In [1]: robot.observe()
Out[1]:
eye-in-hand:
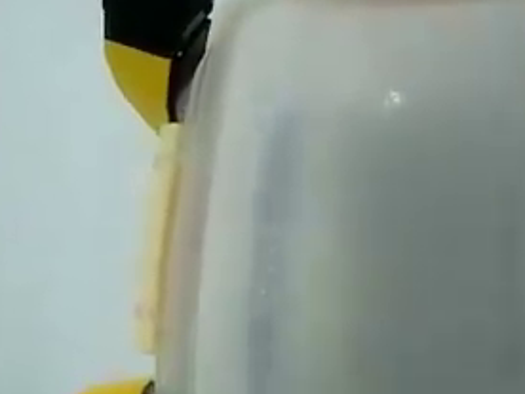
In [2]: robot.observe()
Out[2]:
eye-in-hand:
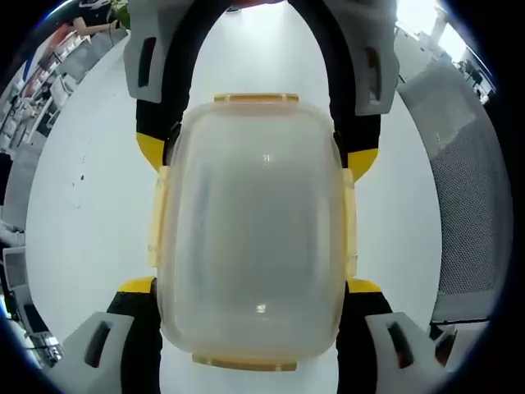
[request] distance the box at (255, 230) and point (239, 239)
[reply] Best guess: 1.5 cm.
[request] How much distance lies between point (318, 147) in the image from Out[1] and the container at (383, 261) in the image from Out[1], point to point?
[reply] roughly 5.0 cm
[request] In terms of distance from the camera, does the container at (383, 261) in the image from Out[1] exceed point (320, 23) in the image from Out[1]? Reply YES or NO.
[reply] NO.
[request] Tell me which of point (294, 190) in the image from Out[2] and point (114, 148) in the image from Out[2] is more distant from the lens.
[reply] Point (114, 148) in the image from Out[2] is farther.
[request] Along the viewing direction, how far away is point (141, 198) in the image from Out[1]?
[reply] Estimated at 20.3 cm.
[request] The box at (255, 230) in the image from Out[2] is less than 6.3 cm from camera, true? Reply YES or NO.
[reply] NO.
